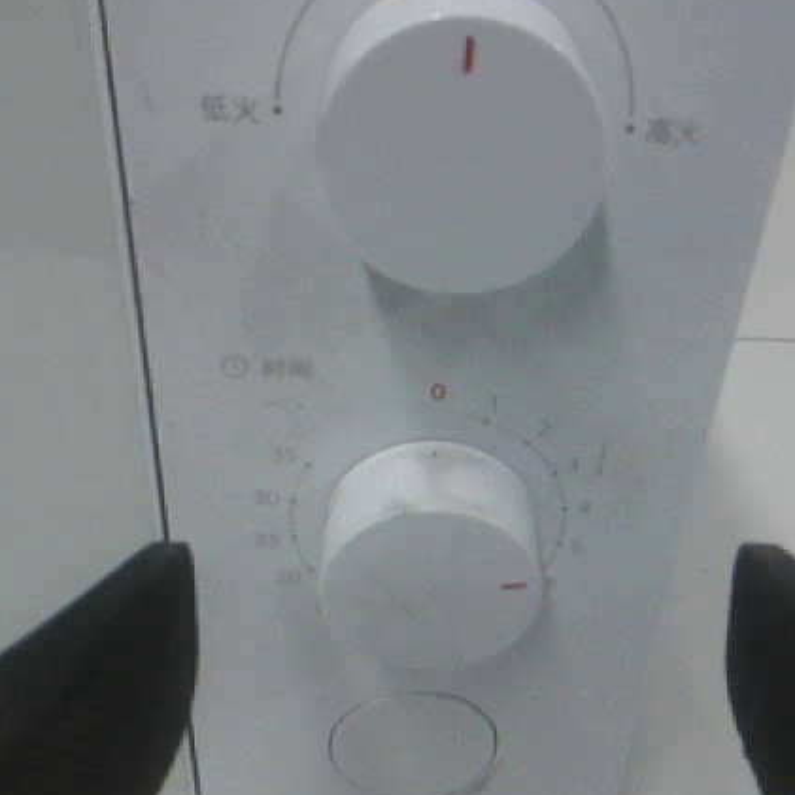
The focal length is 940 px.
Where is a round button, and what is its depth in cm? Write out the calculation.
Position in the image: (414, 744)
Opposite edges: (331, 738), (495, 756)
Size in pixels = sqrt((495 - 331)^2 + (756 - 738)^2) = 165 px
Physical size ≈ 3.5 cm
Depth = focal length * physical size / size in pixels = 940 * 3.5 / 165 = 19.9 cm
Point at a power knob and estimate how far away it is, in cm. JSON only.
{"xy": [463, 135], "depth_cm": 11.4}
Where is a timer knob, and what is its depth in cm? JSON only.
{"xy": [431, 558], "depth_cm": 15.0}
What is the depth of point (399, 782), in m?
0.206
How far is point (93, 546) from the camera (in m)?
0.169
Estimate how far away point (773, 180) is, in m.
0.138
